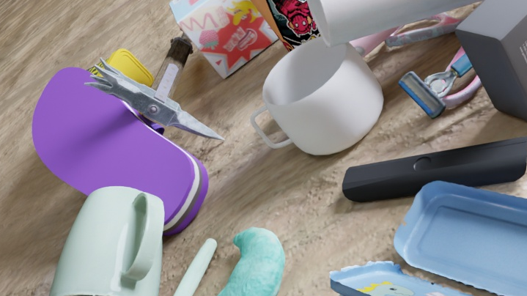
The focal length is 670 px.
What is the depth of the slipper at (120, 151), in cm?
71.6
